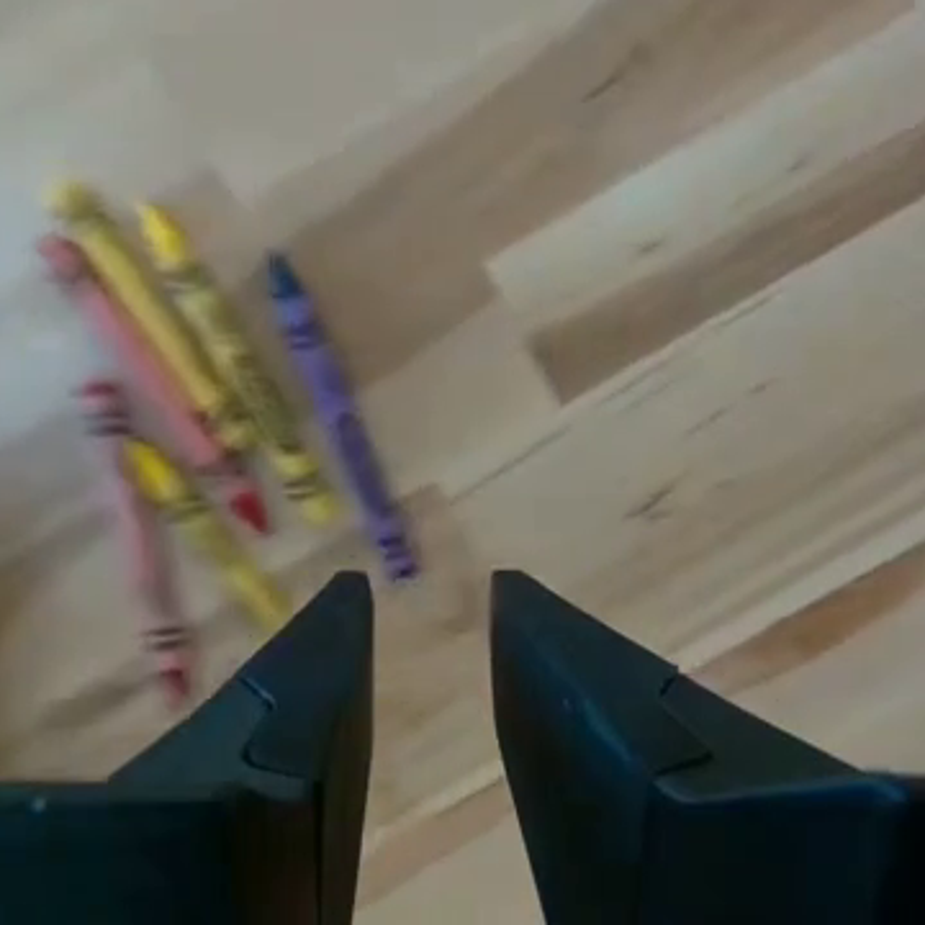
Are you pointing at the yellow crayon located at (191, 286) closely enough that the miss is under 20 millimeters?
No
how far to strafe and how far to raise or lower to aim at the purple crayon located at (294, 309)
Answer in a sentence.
Getting the TCP in line with the purple crayon located at (294, 309) takes 28 millimeters to the left and 20 millimeters up.
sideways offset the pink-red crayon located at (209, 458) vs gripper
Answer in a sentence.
Taken left-right from the claw, the pink-red crayon located at (209, 458) is located 50 millimeters to the left.
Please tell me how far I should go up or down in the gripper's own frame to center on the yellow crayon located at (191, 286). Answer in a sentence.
The up/down move of the end effector in its own frame that lines it up with the yellow crayon located at (191, 286) is 26 millimeters up.
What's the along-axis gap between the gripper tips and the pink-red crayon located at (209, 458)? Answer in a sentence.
To be level with the pink-red crayon located at (209, 458), the gripper must still advance 111 millimeters.
